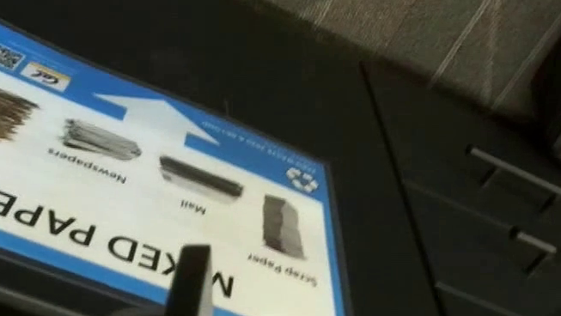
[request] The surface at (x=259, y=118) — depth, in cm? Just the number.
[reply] 52.8
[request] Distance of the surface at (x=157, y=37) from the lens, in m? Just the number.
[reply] 0.566
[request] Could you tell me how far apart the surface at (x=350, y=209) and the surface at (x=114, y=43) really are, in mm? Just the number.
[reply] 233
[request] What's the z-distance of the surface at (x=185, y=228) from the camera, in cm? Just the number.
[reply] 35.9
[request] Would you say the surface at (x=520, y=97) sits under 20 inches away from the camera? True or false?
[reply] False
